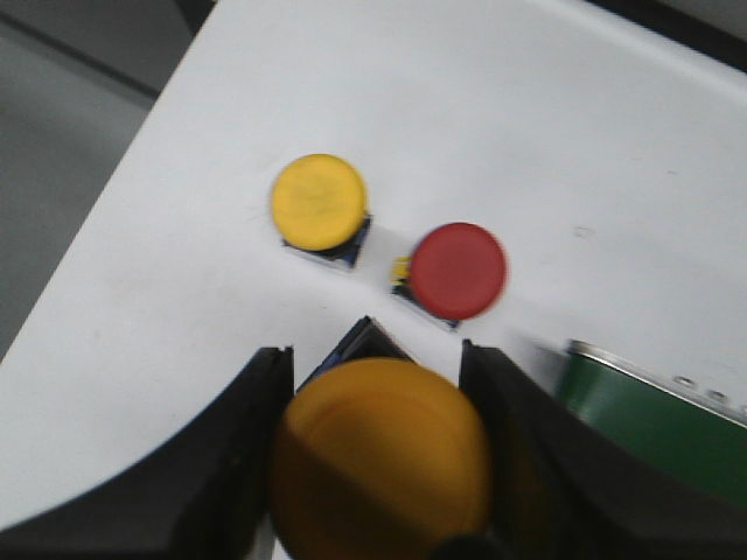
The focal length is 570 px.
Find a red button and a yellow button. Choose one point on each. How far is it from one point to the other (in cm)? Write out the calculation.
Red button: at (458, 263), depth ≈ 21.5 cm
Yellow button: at (318, 191), depth ≈ 21.8 cm
Difference in the image plane ≈ 6.0 cm
Depth difference = 21.8 - 21.5 = 0.3 cm
Distance = √(difference in the image plane² + depth difference²) = √(6.0² + 0.3²) = 6.0 cm
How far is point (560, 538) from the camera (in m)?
0.07
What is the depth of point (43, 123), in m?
1.08
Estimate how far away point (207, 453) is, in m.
0.08
